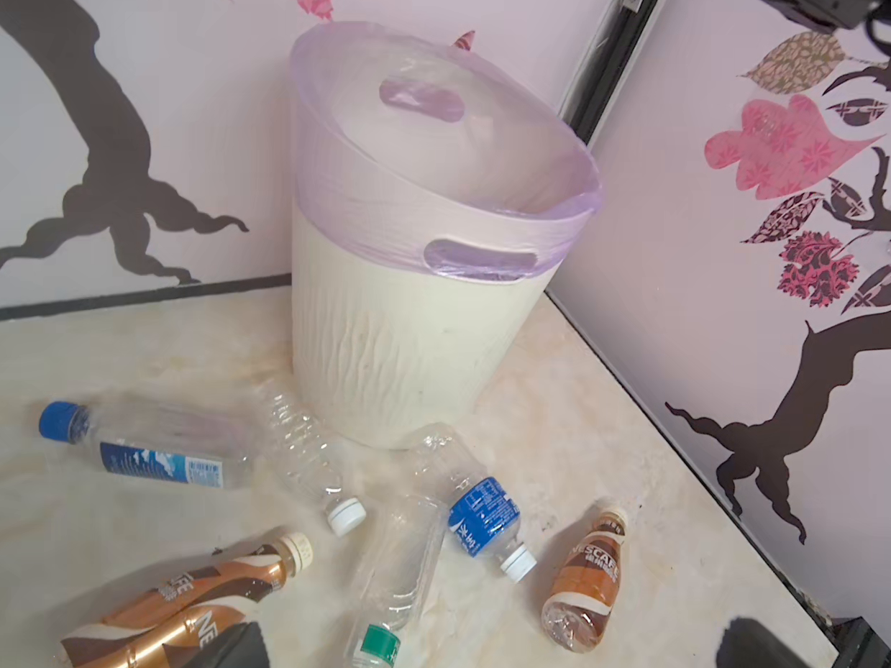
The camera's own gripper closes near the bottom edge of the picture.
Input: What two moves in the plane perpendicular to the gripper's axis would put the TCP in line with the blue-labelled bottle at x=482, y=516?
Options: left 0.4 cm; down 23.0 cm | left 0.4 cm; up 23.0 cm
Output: left 0.4 cm; down 23.0 cm
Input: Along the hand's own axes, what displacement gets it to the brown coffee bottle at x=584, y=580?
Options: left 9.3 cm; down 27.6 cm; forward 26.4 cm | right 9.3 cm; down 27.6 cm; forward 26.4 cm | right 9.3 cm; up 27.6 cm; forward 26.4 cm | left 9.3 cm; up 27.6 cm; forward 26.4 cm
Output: right 9.3 cm; down 27.6 cm; forward 26.4 cm
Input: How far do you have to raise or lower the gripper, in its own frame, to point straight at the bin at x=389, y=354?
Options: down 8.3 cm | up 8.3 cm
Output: down 8.3 cm
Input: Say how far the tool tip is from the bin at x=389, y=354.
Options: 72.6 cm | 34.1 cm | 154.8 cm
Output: 34.1 cm
